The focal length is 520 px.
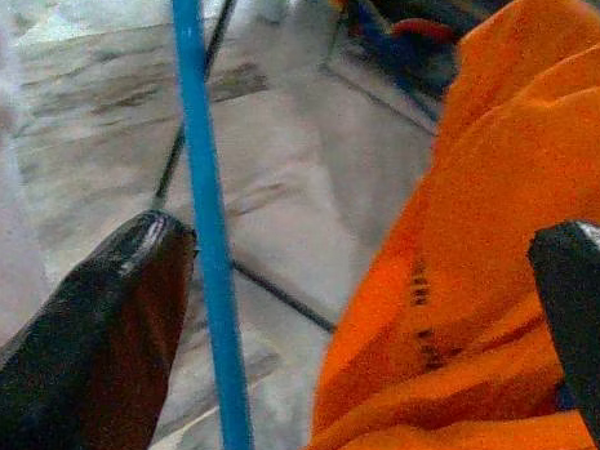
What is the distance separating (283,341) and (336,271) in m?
0.168

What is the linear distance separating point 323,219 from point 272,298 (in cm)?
19.6

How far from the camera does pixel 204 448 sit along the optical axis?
787mm

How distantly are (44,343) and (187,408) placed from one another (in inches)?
32.35

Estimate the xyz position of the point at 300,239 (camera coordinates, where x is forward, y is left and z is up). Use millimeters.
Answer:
(990, -1, -27)

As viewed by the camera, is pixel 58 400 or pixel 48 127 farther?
pixel 48 127

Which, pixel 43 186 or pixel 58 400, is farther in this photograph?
pixel 43 186

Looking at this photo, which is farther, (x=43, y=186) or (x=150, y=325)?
(x=43, y=186)

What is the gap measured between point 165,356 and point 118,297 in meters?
0.019

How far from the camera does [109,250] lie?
0.080 meters

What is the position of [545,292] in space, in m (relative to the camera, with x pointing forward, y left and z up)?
(0.095, -0.046, -0.012)

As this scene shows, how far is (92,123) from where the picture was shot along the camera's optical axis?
1015mm

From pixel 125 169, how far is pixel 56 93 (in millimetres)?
219

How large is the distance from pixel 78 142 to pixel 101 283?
1.004 m

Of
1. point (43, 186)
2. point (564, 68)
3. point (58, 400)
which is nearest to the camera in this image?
point (58, 400)

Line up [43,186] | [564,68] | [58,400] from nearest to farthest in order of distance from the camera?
[58,400] → [564,68] → [43,186]

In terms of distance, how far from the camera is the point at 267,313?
2.981 ft

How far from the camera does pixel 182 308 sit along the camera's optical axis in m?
0.095

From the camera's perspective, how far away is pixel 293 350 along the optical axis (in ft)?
2.901

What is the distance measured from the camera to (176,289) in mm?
90

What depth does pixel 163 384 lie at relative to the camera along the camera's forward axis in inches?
3.31

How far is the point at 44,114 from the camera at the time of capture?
100.0 cm

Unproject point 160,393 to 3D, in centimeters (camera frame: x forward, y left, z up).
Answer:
(8.3, 2.2, -2.6)
